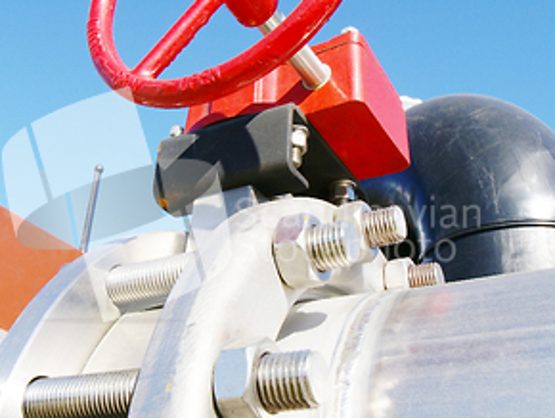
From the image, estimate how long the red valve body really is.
~20.8 cm.

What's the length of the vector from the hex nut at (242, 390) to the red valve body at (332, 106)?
~38.8 cm.

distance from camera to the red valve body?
~77.5 cm.

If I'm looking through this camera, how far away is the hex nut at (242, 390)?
~45.0 cm.

